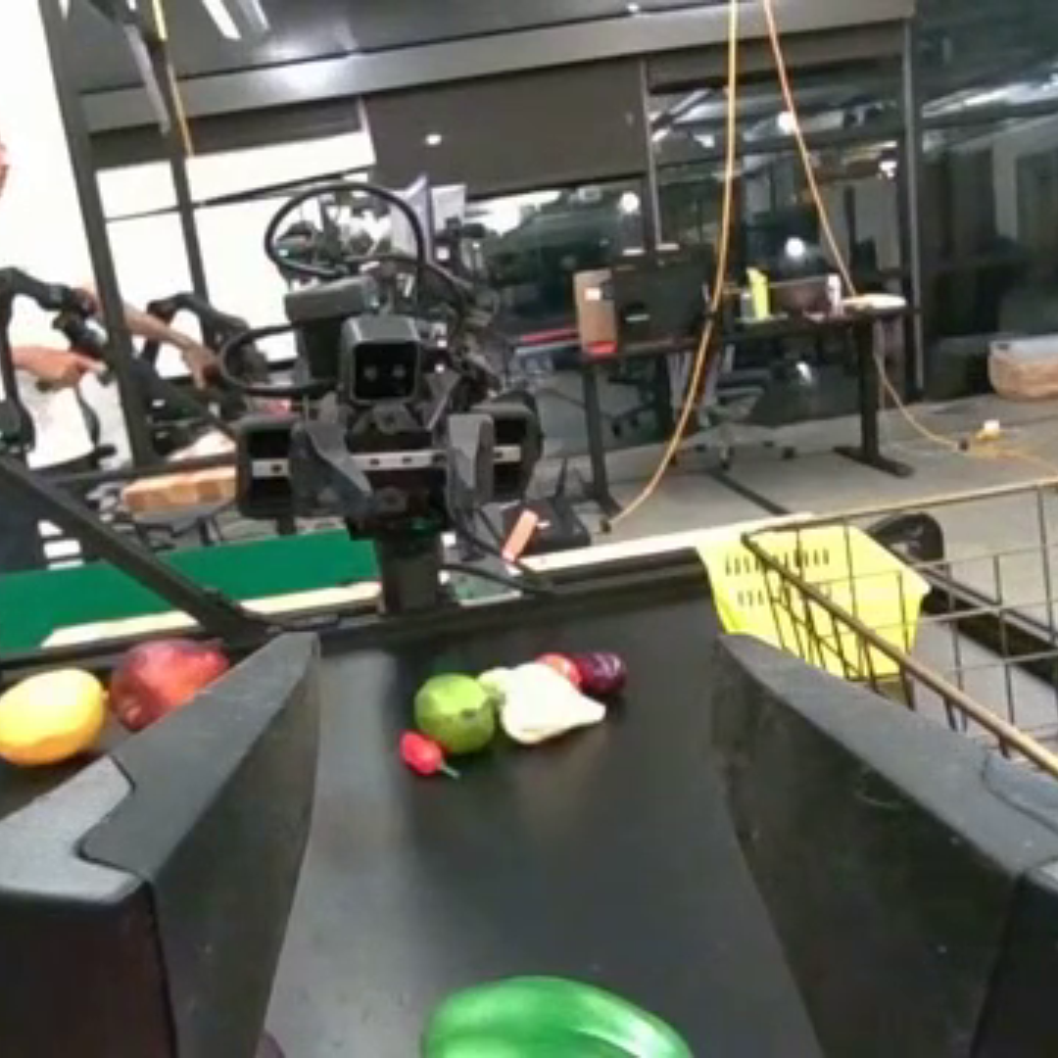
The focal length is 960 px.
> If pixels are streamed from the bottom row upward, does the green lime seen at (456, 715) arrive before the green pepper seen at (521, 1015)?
no
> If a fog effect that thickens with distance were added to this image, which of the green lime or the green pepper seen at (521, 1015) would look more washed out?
the green lime
